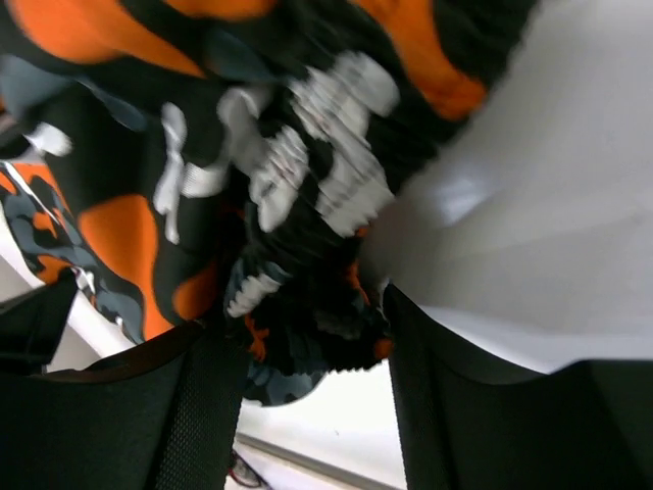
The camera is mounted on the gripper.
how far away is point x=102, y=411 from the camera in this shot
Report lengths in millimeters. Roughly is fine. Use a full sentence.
In camera coordinates, point x=102, y=411 has a depth of 53 mm.
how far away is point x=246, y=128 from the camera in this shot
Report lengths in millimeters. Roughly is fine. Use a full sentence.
In camera coordinates, point x=246, y=128 has a depth of 83 mm.
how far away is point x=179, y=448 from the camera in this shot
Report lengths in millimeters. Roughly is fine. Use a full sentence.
In camera coordinates, point x=179, y=448 has a depth of 78 mm.
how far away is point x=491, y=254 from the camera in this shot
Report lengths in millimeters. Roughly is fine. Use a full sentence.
In camera coordinates, point x=491, y=254 has a depth of 113 mm.
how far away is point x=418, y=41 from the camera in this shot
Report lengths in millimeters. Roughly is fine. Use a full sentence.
In camera coordinates, point x=418, y=41 has a depth of 68 mm.
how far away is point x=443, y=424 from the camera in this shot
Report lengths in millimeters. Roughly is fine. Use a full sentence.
In camera coordinates, point x=443, y=424 has a depth of 68 mm.
